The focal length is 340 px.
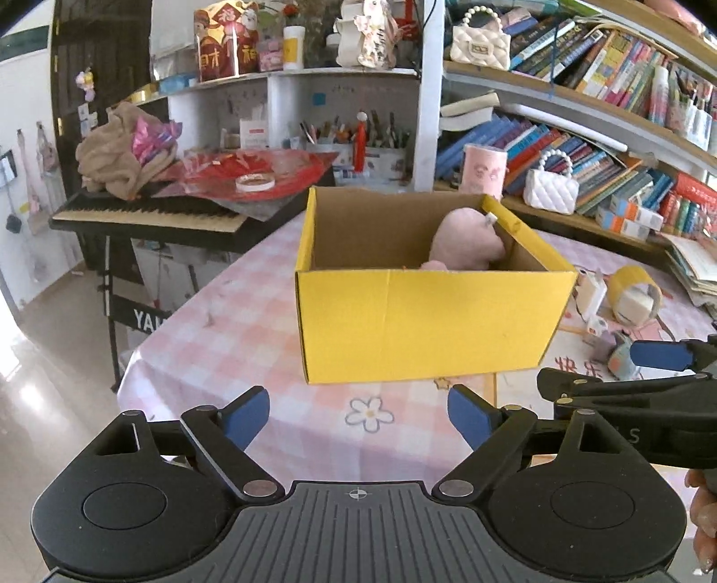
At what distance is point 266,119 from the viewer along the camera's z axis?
790 mm

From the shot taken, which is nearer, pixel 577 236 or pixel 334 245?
pixel 334 245

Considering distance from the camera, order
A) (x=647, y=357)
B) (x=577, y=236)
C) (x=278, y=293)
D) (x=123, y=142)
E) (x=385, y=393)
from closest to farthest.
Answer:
(x=647, y=357) < (x=385, y=393) < (x=278, y=293) < (x=577, y=236) < (x=123, y=142)

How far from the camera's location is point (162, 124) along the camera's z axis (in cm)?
80.8

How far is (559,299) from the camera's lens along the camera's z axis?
0.261 metres

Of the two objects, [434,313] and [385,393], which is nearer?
[434,313]

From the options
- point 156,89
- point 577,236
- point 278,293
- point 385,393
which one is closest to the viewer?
point 385,393

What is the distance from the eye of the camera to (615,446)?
2.58 inches

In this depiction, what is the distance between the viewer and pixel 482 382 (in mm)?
301

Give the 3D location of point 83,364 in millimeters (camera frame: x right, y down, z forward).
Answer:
(-1332, 263, 1187)

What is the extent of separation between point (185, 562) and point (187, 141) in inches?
46.60

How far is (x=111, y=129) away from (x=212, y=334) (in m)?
0.973

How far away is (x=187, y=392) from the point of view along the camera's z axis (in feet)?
0.972

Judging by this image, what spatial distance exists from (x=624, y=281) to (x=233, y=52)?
0.979 meters

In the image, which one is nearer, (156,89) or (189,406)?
(189,406)

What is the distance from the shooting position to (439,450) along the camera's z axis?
24.4 centimetres

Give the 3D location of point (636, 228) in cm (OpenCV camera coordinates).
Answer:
(65.5, -19.3, 57.7)

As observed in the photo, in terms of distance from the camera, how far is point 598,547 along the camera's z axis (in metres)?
0.035

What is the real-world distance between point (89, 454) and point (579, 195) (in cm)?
88.1

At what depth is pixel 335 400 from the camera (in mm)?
282

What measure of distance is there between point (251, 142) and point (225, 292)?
632 millimetres

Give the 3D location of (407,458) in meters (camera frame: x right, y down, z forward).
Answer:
(0.036, 0.114, 0.239)

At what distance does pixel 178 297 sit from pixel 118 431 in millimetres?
1321
